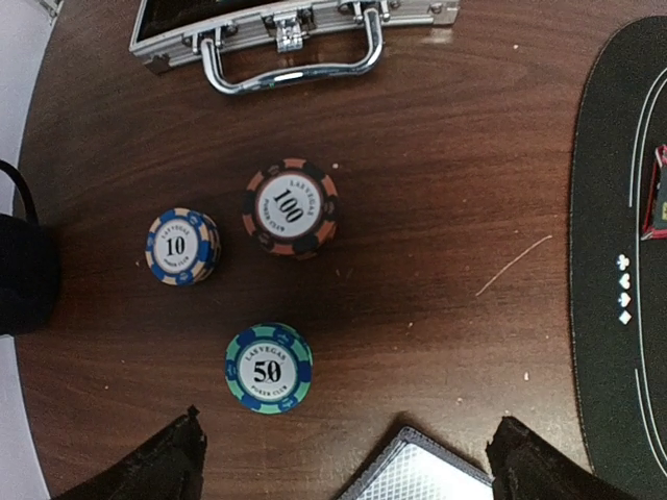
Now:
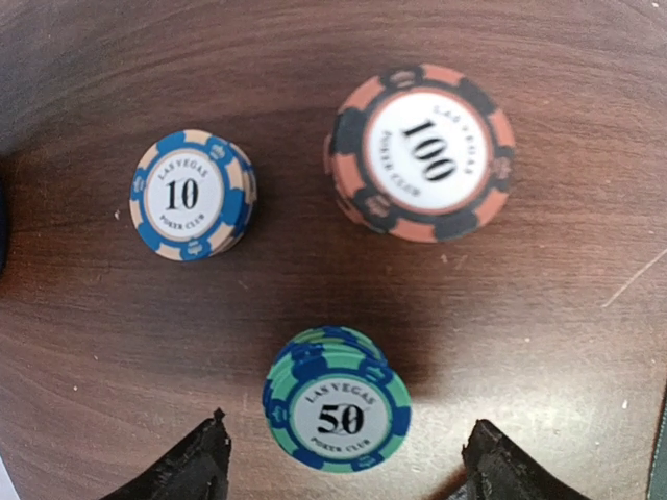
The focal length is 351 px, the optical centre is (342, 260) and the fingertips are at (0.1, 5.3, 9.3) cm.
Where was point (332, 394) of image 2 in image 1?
[260, 354]
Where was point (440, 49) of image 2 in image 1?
[326, 136]
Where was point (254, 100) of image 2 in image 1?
[216, 186]
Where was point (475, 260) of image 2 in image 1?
[360, 271]
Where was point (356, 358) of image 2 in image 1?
[271, 330]
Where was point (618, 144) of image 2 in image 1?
[473, 170]
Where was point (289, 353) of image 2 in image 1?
[239, 335]
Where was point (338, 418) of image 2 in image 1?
[265, 370]
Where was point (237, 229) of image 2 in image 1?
[207, 264]
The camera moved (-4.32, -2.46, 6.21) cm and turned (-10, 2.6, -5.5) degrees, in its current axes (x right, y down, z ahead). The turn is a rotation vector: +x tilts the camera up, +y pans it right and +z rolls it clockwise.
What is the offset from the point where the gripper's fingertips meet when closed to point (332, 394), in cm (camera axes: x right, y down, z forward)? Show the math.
In image 1: (260, 354)
Lens distortion: small
Without the rotation = (260, 354) rotated by (10, -2.6, 5.5) degrees = (240, 283)
Shift in y = 283 - 394 = -111 px
Pixels from centre = 283 - 260 = 23 px
Depth = (focal length * move down - pixels from centre * move ahead) / shift = (351 * (-2.46) - 23 * 6.21) / (-111) = (-863.46 - 142.83) / (-111) = -1006.29 / (-111) = 9.1 cm
Right of the camera = (x - centre x) * depth / focal length = (332 - 342) * 9.1 / 351 = -0.3 cm
Down from the camera = (y - centre y) * depth / focal length = (394 - 260) * 9.1 / 351 = 3.5 cm
Offset = (right, down, depth) - fingertips = (-0.3, 3.5, 9.1) - (0.1, 5.3, 9.3) = (-0.4, -1.8, -0.2) cm
Is that point where the fingertips would close? maybe
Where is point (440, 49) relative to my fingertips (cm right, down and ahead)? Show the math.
In image 1: (326, 136)
Lens distortion: too large to triangulate
Estimated depth ≈ 10.6 cm
Right of the camera ≈ 3.5 cm
Down from the camera ≈ -7.5 cm
Offset = (right, down, depth) - fingertips = (3.5, -7.5, 10.6) - (0.1, 5.3, 9.3) = (3.4, -12.8, 1.3) cm
Is that point where the fingertips would close? no
